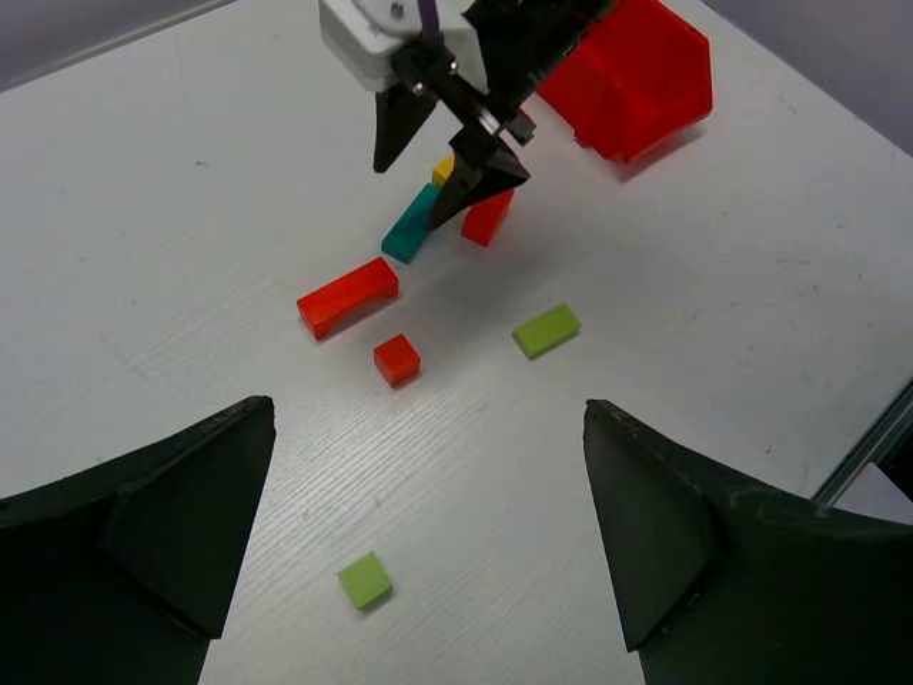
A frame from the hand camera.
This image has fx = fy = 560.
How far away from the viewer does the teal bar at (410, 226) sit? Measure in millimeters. 465mm
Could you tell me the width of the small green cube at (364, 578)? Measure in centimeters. 2.6cm
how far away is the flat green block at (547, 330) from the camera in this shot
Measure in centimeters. 44.0cm
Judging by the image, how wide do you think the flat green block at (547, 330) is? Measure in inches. 1.1in
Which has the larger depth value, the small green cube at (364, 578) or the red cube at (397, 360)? the red cube
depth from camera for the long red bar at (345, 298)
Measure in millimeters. 418mm
